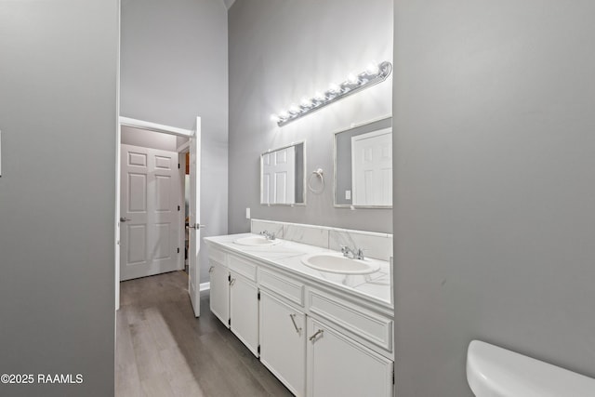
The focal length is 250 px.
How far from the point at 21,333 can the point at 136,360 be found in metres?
1.23

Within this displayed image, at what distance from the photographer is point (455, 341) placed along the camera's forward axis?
523 mm

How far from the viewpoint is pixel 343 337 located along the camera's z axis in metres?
1.09

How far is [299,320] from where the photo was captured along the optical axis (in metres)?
1.32

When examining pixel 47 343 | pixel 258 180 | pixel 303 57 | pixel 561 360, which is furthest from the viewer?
pixel 258 180

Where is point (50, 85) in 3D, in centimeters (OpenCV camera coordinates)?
(-89, -41, 88)

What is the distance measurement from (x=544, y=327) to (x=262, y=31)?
3265 millimetres

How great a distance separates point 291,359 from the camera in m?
1.38

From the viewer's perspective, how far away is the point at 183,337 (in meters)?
2.11

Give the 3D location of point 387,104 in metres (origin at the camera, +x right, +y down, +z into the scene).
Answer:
(0.57, -0.60, 1.55)

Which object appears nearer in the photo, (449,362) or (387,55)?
(449,362)

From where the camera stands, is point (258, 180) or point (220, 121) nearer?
point (258, 180)

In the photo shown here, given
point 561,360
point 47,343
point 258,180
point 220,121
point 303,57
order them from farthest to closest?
point 220,121, point 258,180, point 303,57, point 47,343, point 561,360

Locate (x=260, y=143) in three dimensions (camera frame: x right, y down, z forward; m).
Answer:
(-0.42, -0.63, 2.80)

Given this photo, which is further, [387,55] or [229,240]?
[229,240]

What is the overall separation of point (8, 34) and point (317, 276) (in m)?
1.48

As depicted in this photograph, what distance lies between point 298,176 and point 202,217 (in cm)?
169

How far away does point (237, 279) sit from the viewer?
1902mm

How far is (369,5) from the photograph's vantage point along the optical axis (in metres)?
1.64

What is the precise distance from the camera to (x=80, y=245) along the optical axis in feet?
3.02

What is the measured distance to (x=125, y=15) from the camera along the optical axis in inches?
106

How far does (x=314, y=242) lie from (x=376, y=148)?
89 cm

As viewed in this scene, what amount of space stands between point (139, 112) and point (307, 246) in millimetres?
2458
